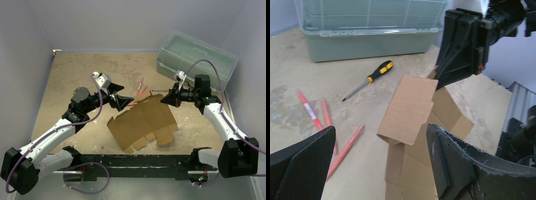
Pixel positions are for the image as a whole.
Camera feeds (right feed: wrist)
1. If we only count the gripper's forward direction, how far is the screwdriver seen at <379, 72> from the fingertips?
The remaining forward travel before the fingers are even with the screwdriver seen at <379, 72> is 0.33 meters.
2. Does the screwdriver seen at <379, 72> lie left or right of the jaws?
Compared with the jaws, the screwdriver seen at <379, 72> is off to the left.
